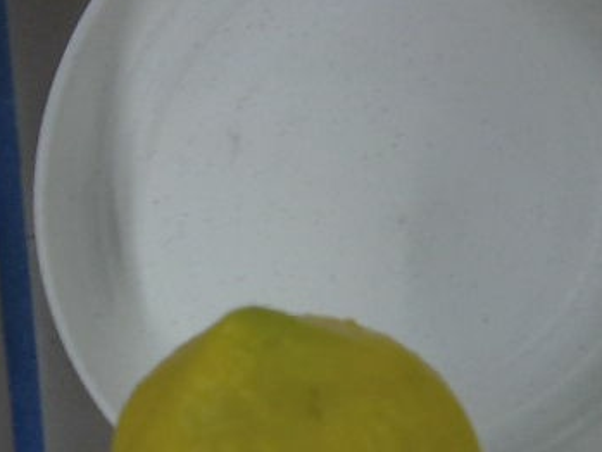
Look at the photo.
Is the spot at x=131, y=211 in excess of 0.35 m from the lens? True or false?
False.
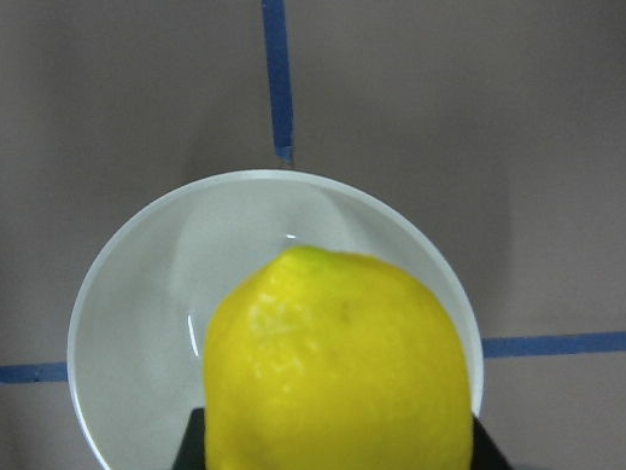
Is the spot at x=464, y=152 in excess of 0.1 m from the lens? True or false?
True.
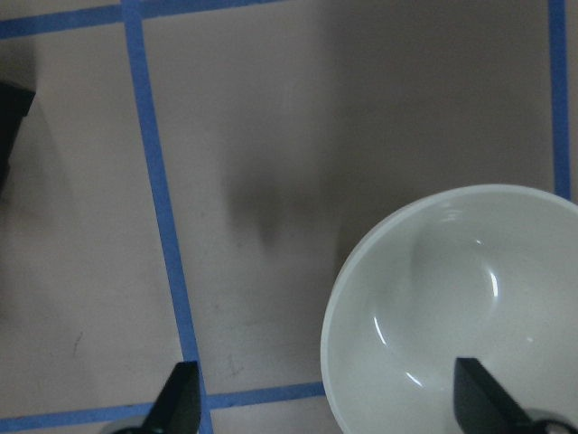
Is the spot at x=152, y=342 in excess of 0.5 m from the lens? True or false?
False.
